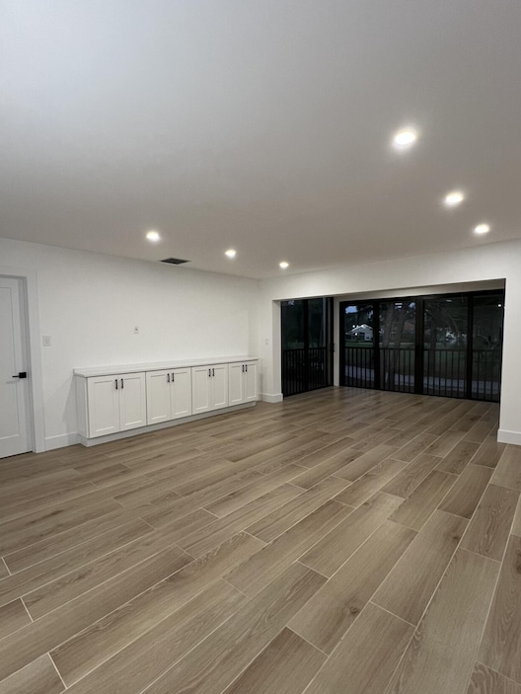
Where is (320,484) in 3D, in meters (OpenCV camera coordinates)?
(0.55, 1.28, 3.18)

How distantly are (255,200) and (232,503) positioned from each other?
2517 millimetres

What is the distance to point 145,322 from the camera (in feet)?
17.6

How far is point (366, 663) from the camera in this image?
1450 millimetres

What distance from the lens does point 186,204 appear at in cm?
297

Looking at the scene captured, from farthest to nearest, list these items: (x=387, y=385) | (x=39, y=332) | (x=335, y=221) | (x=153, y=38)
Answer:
(x=387, y=385), (x=39, y=332), (x=335, y=221), (x=153, y=38)

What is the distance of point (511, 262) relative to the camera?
422 centimetres

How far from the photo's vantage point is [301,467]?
3583mm

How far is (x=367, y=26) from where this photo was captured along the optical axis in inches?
49.5

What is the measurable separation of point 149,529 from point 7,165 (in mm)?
2657

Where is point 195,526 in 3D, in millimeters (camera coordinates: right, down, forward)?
(-474, 1321, 2513)

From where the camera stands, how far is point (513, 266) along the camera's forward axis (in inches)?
165

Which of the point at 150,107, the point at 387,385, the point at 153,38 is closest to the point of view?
the point at 153,38

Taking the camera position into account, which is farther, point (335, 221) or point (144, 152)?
point (335, 221)

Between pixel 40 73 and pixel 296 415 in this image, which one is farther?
pixel 296 415

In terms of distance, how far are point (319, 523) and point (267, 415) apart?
3.36 m

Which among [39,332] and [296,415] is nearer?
[39,332]

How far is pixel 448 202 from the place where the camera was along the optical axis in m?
2.94

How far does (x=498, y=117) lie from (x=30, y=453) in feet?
17.3

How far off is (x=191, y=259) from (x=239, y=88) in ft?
11.8

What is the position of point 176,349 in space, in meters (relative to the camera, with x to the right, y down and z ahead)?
(-1.41, 0.06, 5.78)

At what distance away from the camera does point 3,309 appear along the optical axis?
4.07 metres

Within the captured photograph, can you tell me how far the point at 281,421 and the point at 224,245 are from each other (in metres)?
2.80
